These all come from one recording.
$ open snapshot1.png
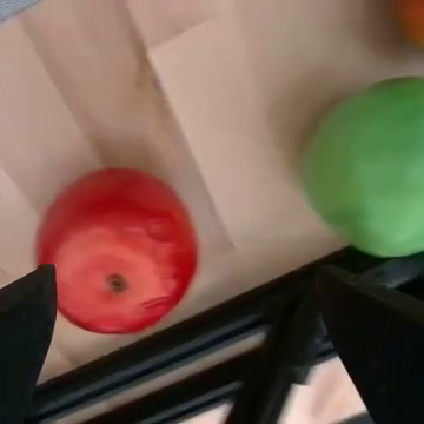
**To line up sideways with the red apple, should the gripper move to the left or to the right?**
left

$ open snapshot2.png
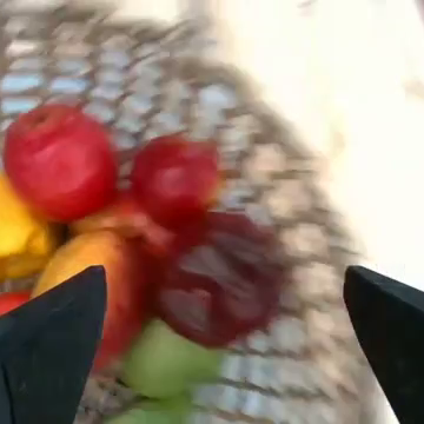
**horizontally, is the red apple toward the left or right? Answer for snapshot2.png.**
left

